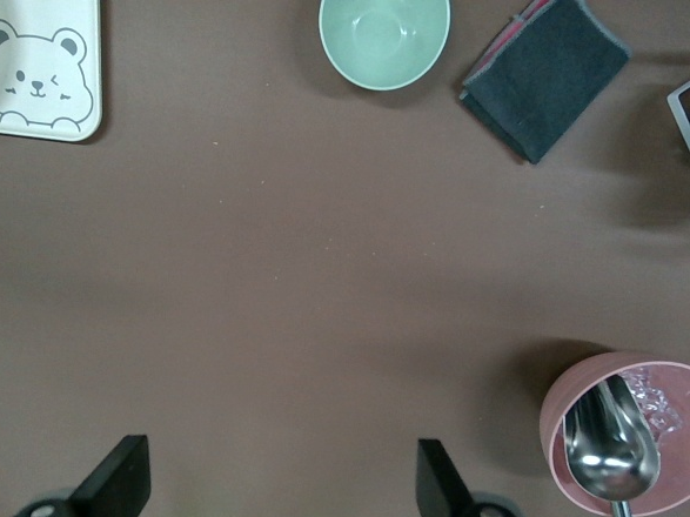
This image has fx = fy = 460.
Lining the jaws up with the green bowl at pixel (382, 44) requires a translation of 80 mm to the right and 267 mm up.
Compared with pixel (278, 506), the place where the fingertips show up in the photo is higher.
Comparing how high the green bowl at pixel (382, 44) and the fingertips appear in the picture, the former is higher.
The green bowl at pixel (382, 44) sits 458 mm from the camera.
